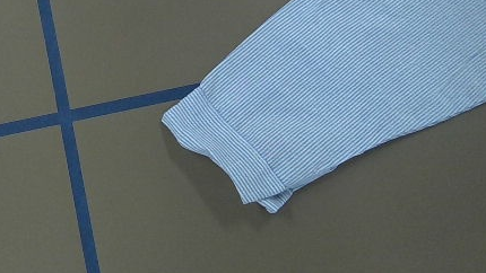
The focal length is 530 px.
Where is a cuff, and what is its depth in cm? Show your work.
Pixel: (199, 128)
Opposite edges: (179, 103), (274, 210)
Span in pixels = √((274 - 179)² + (210 - 103)²) = 143 px
Physical span ≈ 11.1 cm
Depth = focal length · physical span / span in pixels = 530 · 11.1 / 143 = 41.1 cm
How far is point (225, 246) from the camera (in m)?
0.412
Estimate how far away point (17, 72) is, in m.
0.427
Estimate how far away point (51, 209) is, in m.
0.412
